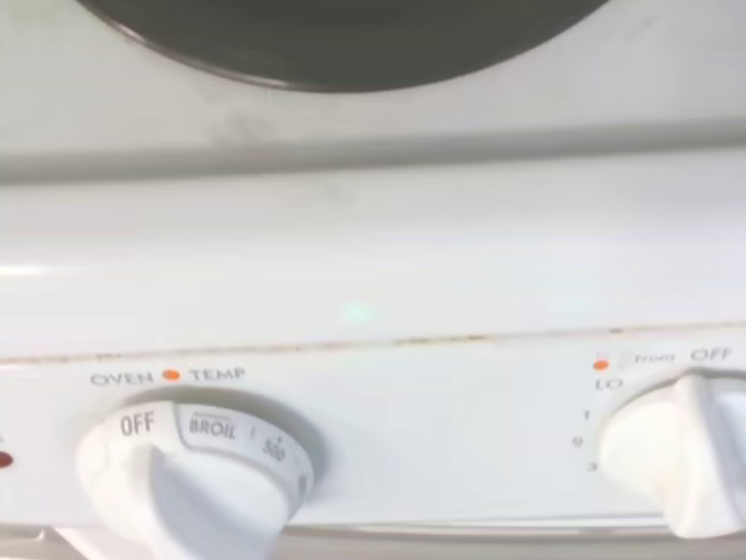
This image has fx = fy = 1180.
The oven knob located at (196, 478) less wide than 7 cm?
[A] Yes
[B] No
A
